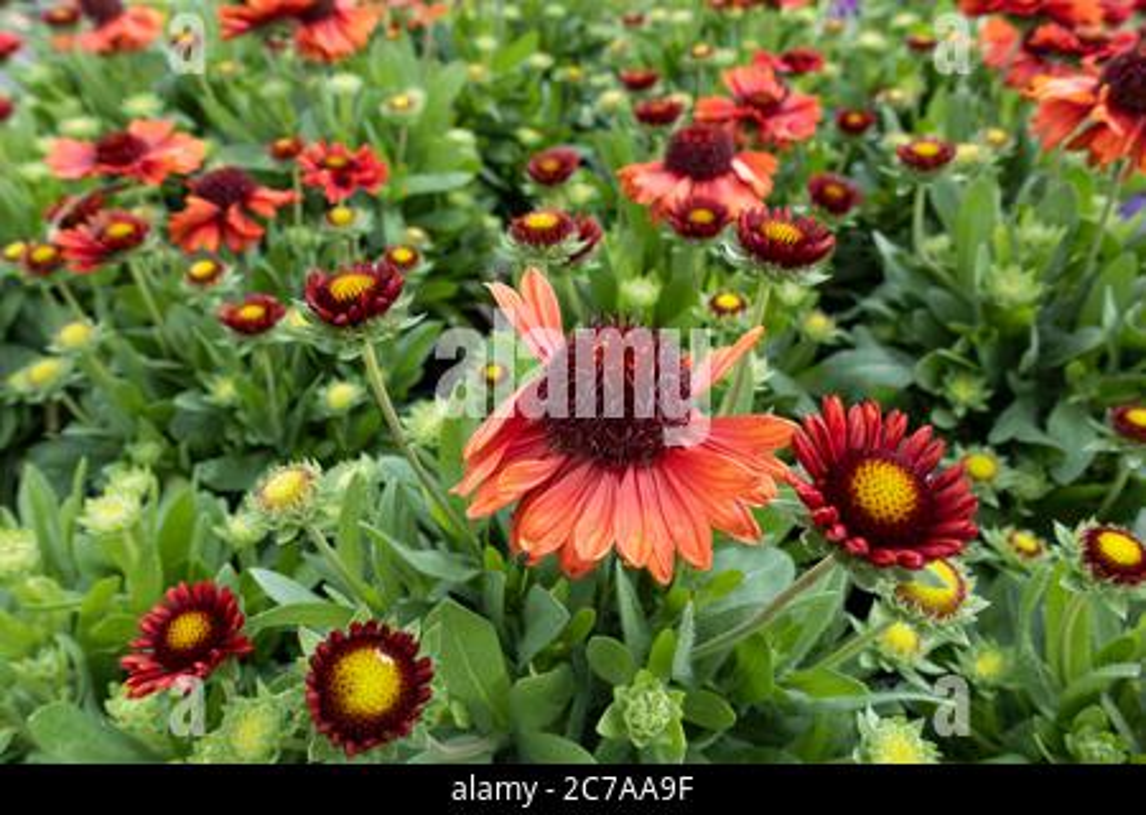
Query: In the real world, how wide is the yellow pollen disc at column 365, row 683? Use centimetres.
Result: approx. 1.5 cm
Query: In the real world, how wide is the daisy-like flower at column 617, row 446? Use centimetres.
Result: approx. 6.4 cm
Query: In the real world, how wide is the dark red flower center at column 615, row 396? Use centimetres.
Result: approx. 3.5 cm
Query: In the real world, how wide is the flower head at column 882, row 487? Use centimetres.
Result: approx. 4.3 cm
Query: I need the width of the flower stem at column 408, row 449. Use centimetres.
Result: approx. 0.3 cm
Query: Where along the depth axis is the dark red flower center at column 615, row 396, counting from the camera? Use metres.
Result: approx. 0.296 m
